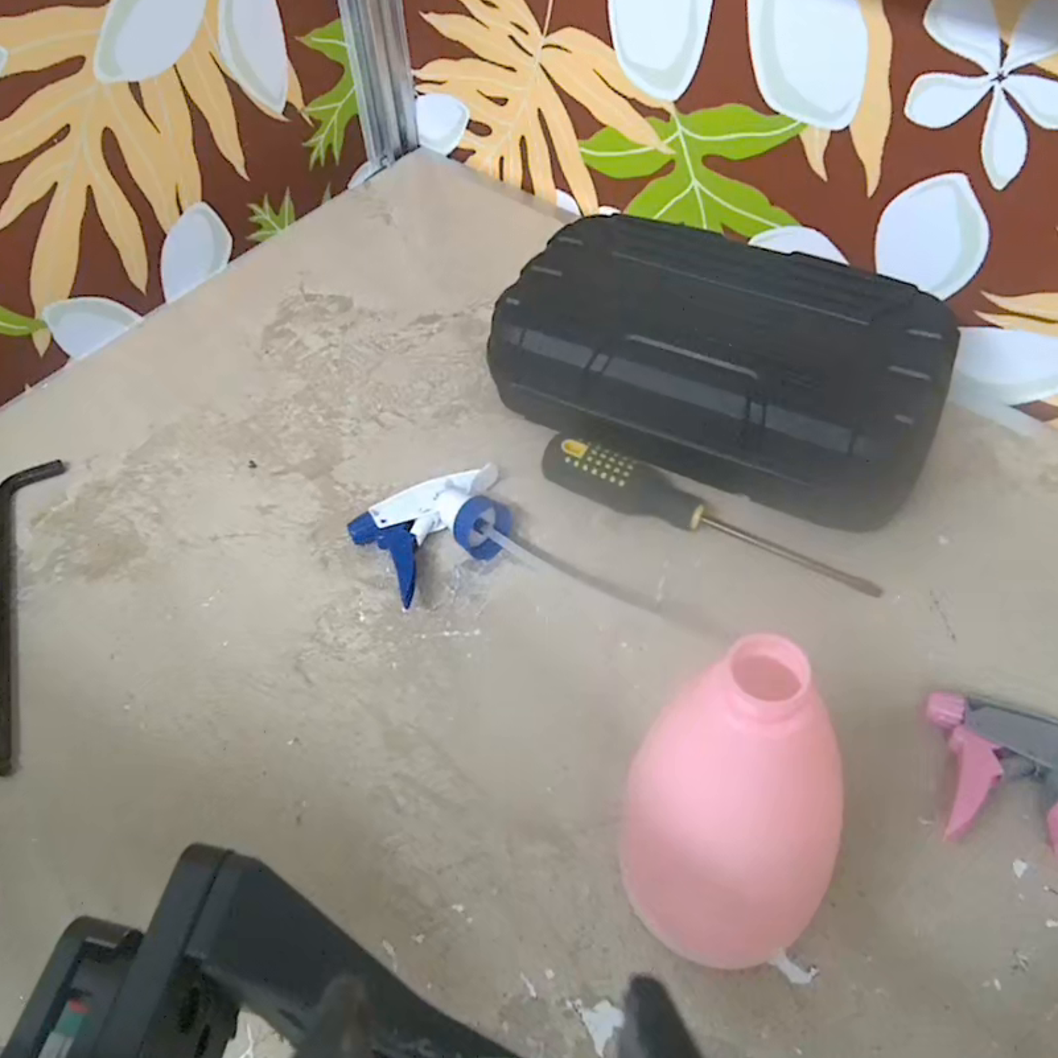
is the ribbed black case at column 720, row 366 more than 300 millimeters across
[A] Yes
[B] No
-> [B] No
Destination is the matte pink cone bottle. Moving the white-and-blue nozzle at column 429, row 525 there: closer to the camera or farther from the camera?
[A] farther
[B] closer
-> [B] closer
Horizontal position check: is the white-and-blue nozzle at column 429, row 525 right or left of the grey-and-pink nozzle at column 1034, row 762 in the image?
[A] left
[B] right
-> [A] left
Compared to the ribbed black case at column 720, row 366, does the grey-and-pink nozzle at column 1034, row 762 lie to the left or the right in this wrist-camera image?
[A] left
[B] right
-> [B] right
